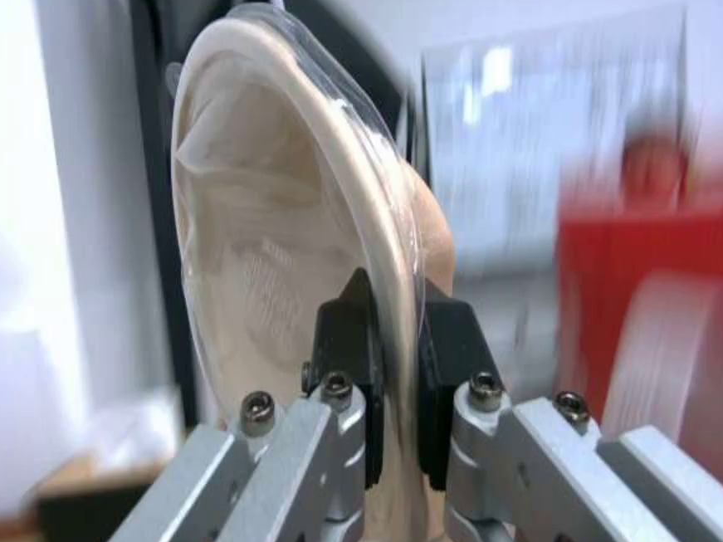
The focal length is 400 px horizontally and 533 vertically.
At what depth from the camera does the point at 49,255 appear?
1.921ft

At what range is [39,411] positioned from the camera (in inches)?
24.24

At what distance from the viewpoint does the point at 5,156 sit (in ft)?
1.797

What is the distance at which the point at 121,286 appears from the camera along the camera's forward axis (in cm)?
64.4

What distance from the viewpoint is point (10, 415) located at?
652 millimetres

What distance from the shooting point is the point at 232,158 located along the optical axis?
158 mm

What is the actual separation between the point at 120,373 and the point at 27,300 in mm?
164

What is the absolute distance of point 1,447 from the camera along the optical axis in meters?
0.668

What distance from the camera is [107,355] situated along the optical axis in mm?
597

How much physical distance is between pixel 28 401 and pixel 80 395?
0.291 ft

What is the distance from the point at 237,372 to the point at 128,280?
579 millimetres

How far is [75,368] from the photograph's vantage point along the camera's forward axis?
1.939 ft

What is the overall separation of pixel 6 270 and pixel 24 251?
1.58 inches

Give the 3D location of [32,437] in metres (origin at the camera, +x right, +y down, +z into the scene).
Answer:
(-0.546, 0.208, 0.649)

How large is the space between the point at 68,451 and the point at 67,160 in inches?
14.00

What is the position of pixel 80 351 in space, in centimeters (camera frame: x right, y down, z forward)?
(-41.6, 8.9, 58.3)

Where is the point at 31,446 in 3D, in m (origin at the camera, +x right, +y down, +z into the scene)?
(-0.554, 0.220, 0.655)
